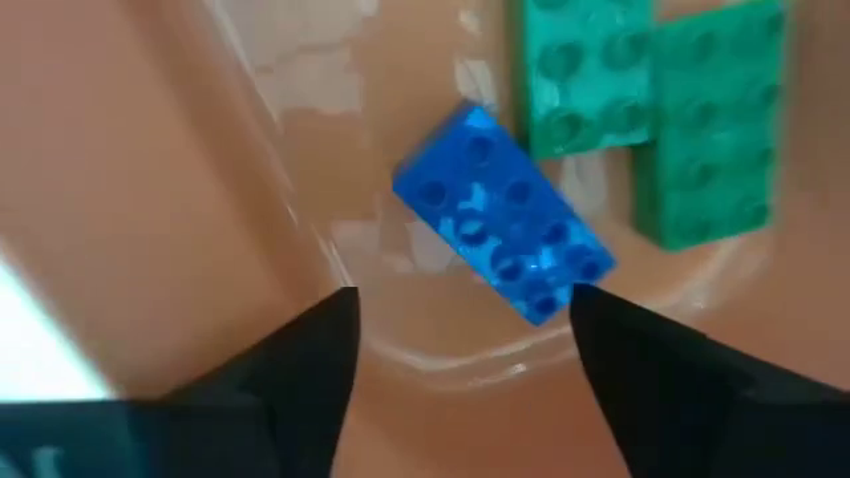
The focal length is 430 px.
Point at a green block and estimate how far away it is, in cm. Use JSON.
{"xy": [582, 75], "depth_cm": 11.9}
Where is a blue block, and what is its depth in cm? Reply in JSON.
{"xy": [470, 183], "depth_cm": 12.3}
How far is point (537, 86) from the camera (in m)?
0.12
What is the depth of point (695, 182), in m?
0.13
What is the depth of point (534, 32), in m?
0.11
